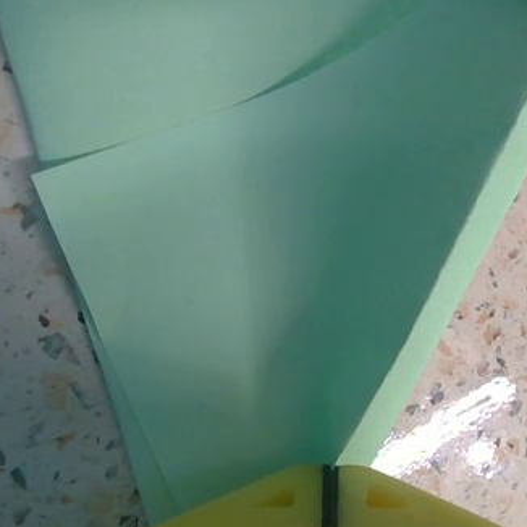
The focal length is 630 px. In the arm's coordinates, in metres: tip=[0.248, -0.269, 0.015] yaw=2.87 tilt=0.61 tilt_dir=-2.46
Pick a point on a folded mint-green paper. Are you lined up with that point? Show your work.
Folded mint-green paper: at (243, 254)
Going straight down, the gripper lands at: (319, 488)
Error right in the image ≈ -0.011 m
Error up in the image ≈ 0.036 m
Image right, in the arm's axes = (cos(yaw), sin(yaw)) = (cos(2.87), sin(2.87)) = (-0.963, 0.268)
Image up, in the arm's axes = (-sin(yaw), cos(yaw)) = (-0.268, -0.963)
Move = error right × image right + error up × image up = -0.011 × (-0.963, 0.268) + 0.036 × (-0.268, -0.963) = (0.001, -0.038) m
Target = tip + move = (0.248, -0.269) + (0.001, -0.038) = (0.249, -0.307) m
Distance to move = √(0.001² + (-0.038)²) = 0.038 m
Lined up (within 0.02 m)? 0.038 ≥ 0.02, so no
